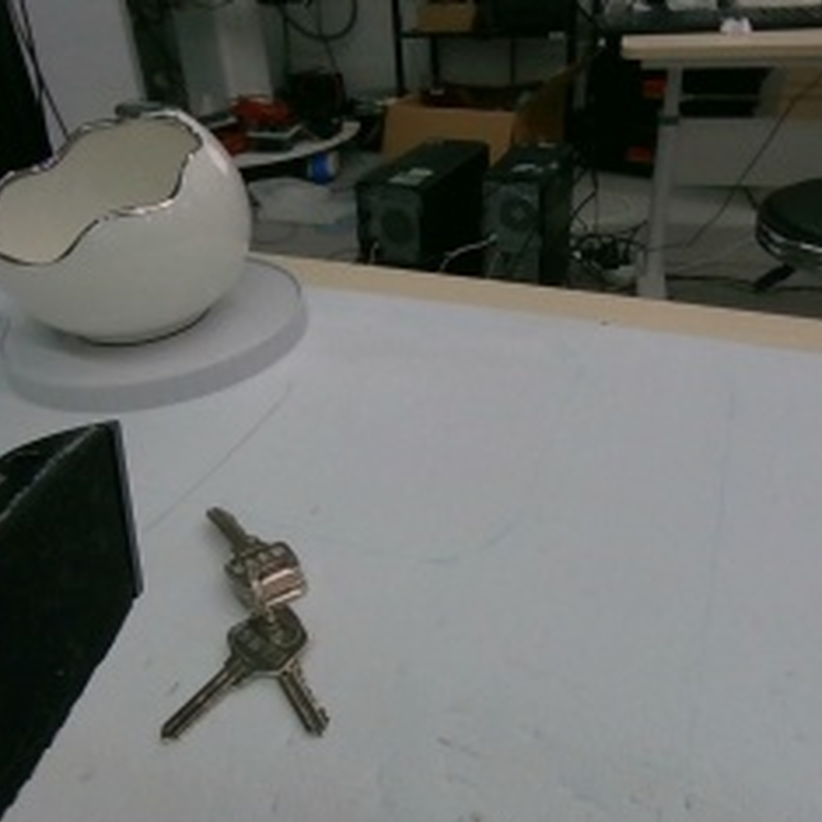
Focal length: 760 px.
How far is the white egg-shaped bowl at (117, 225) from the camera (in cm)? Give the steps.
Actual span ≈ 12.6 cm
Opposite edges: (15, 304), (232, 162)
Span in the image = √((232 − 15)² + (304 − 162)²) = 259 px
Distance from the camera = focal length × actual span ÷ span in the image = 760 × 12.6 ÷ 259 = 37.0 cm
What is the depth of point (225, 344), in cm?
39.0
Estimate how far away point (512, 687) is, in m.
0.23
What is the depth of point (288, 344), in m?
0.41
